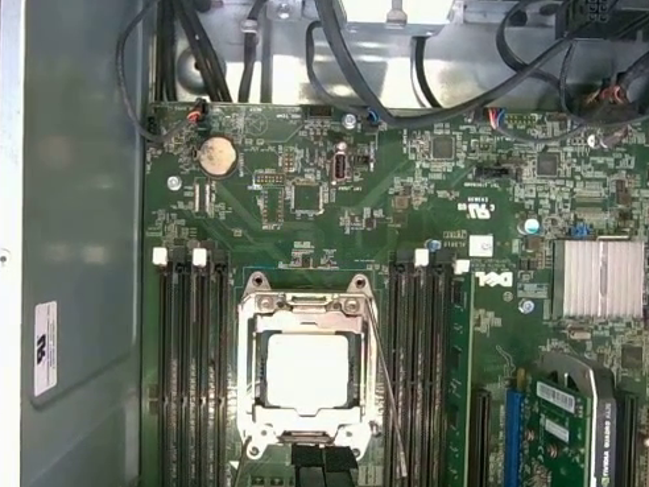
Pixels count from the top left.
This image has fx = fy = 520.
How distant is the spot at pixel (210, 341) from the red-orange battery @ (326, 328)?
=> I don't see a red-orange battery.
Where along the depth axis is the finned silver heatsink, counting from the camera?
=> 29.0 cm
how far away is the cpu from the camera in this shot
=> 27.9 cm
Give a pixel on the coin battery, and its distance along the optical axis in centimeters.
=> (216, 155), 28.1 cm
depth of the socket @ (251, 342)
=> 28.4 cm
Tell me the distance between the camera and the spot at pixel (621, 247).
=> 29.1 cm
